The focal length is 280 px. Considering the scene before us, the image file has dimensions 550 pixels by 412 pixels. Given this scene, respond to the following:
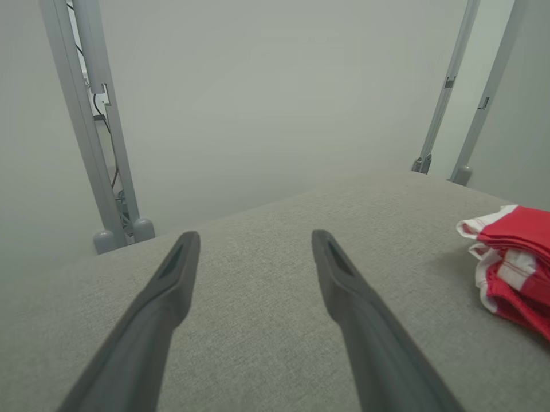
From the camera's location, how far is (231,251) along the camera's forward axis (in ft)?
0.968

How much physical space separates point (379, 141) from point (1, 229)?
0.938 meters

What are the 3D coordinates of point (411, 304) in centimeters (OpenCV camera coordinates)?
(11.3, 8.2, 23.2)

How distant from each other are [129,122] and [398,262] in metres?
0.482

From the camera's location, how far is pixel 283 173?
737mm

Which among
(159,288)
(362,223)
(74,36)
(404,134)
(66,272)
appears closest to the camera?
(159,288)

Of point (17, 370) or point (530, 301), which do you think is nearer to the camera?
point (17, 370)

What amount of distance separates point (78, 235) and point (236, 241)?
1.257ft

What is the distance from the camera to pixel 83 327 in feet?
0.653

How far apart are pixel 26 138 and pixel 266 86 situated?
441 mm

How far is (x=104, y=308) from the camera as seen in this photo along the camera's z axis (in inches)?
8.56

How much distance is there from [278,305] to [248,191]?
49.7 centimetres

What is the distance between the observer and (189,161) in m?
0.585

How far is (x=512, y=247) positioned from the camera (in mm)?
234

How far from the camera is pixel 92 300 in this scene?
0.227 m

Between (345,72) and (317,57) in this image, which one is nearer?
(317,57)

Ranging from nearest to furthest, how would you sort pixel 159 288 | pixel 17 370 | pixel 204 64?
pixel 159 288 → pixel 17 370 → pixel 204 64

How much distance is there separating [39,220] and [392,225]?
56.6 cm

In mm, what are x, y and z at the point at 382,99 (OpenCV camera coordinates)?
(303, -302, 817)

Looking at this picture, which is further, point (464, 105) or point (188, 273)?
point (464, 105)

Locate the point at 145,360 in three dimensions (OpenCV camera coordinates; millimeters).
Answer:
(-29, 35, 60)

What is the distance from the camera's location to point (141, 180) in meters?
0.547

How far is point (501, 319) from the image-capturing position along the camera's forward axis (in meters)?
0.225
